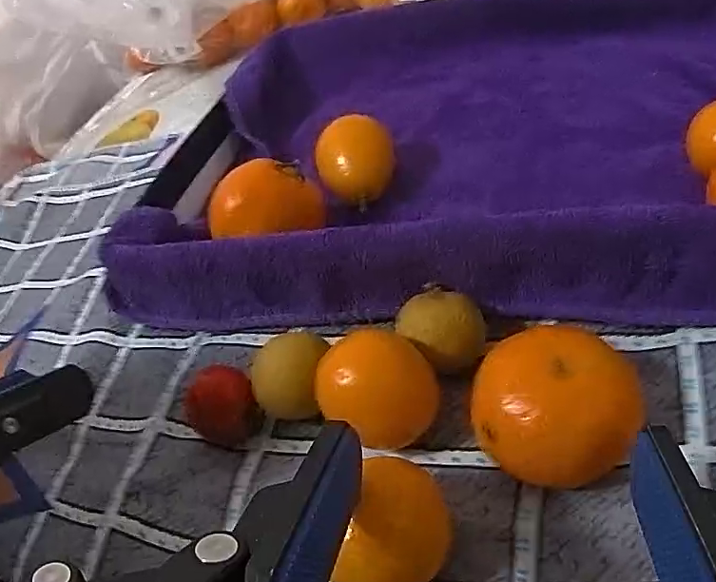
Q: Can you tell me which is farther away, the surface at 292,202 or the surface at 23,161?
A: The surface at 23,161, by depth.
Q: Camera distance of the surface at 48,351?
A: It's about 249 mm away.
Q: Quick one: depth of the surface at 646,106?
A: Around 223 mm.
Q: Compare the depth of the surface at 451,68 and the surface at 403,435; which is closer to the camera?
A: Pretty sure it's the surface at 403,435.
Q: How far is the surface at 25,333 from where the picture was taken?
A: About 268 mm from the camera.
